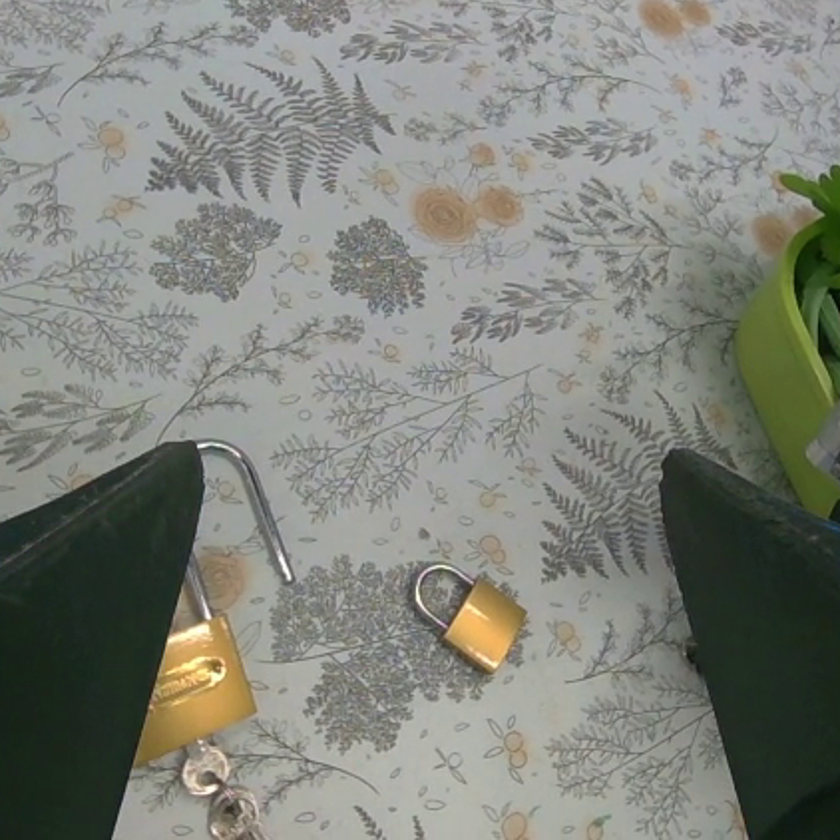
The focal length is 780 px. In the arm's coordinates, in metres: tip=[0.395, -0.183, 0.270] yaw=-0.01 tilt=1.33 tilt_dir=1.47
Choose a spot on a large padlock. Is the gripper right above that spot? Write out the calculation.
Large padlock: at (202, 695)
Going straight down, the gripper lands at: (248, 622)
Offset right in the picture: about -0.018 m
Offset up in the picture: about -0.032 m
Picture right, in the arm's axes = (cos(yaw), sin(yaw)) = (cos(-0.01), sin(-0.01)) = (1.000, -0.010)
Picture up, in the arm's axes = (-sin(yaw), cos(yaw)) = (0.010, 1.000)
Move = offset right * picture right + offset up * picture up = -0.018 * (1.000, -0.010) + (-0.032) * (0.010, 1.000) = (-0.018, -0.032) m
New position = tip + move = (0.395, -0.183) + (-0.018, -0.032) = (0.377, -0.215) m
Distance to move = sqrt((-0.018)^2 + (-0.032)^2) = 0.037 m
Lined up (within 0.02 m)? 0.037 >= 0.02, so no
